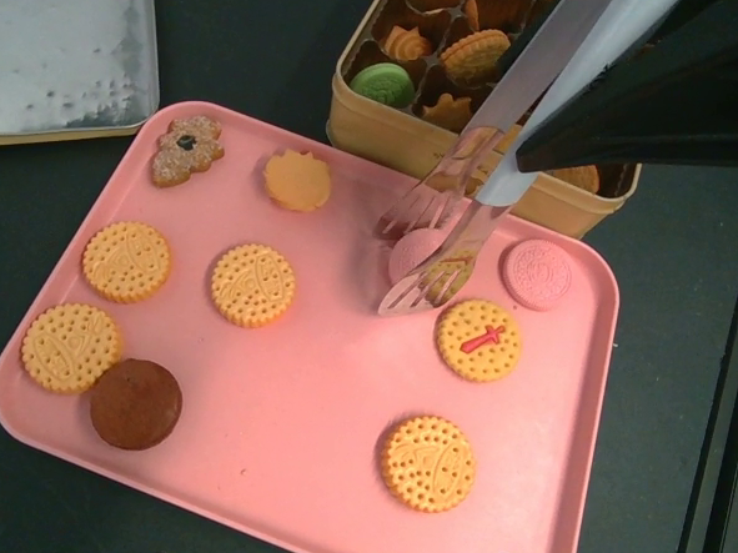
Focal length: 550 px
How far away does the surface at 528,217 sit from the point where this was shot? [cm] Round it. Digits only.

34

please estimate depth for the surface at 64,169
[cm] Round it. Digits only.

32

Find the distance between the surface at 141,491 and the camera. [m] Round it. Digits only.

0.25

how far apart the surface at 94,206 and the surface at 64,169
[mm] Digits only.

44

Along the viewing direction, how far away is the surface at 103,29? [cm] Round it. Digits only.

35

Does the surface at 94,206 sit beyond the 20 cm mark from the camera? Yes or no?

yes

